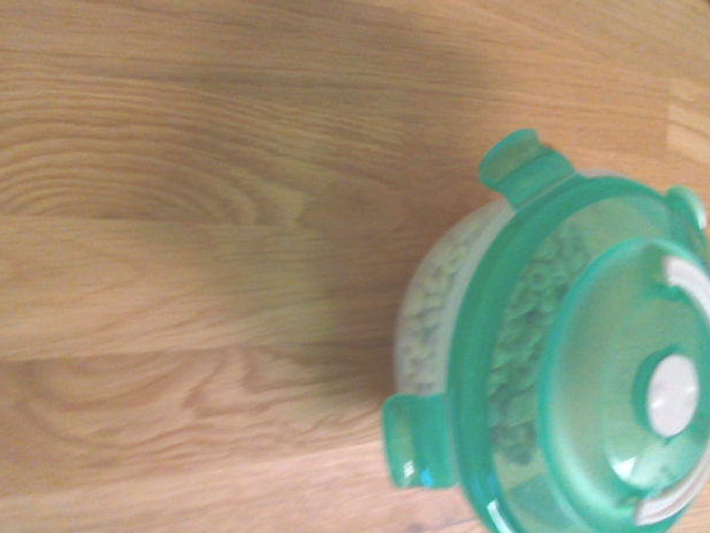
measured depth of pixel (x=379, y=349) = 314 millimeters
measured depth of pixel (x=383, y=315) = 313 millimeters
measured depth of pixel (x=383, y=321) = 313 millimeters
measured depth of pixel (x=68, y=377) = 239 millimeters
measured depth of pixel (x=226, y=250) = 266 millimeters
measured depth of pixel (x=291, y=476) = 293 millimeters
